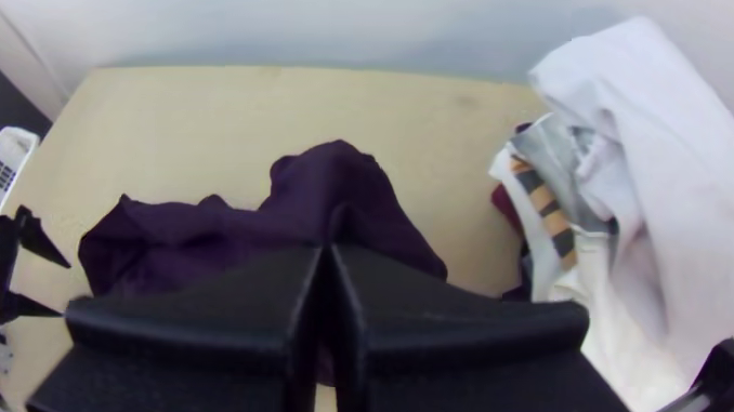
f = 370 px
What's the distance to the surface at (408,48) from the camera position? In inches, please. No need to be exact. It's about 20 in away.
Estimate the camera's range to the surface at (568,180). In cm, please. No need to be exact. Approximately 22 cm.
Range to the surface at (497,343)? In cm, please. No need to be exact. Roughly 4 cm from the viewpoint.
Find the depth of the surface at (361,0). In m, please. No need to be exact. About 0.45 m.
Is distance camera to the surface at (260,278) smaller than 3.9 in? Yep.
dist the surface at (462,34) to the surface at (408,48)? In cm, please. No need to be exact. Just about 9 cm.
